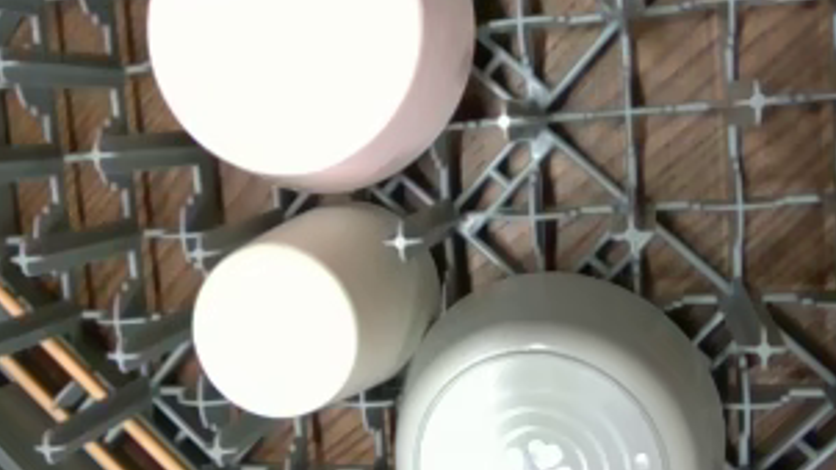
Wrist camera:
I'm about to grab the white cup at (300,311). How wide is it? In centimeters, please. Digits only. -> 6.0
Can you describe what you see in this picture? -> Three pale, round cups or bowls sit upside down in a grey plastic dish rack with upright prongs, above a brown wood-grain surface.
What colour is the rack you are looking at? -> Grey
